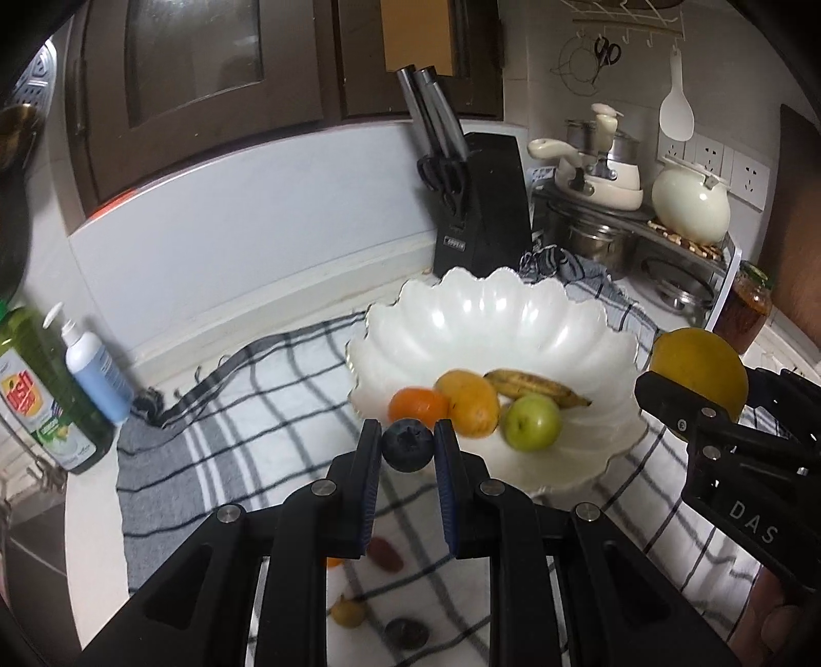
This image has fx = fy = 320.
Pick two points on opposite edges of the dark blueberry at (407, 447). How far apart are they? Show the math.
Physical span ≈ 2.2 cm
Edges: (407, 418), (407, 473)
Span in pixels = 473 - 418 = 55 px
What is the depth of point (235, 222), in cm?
33.2
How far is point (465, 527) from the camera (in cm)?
6.5
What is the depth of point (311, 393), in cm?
33.1
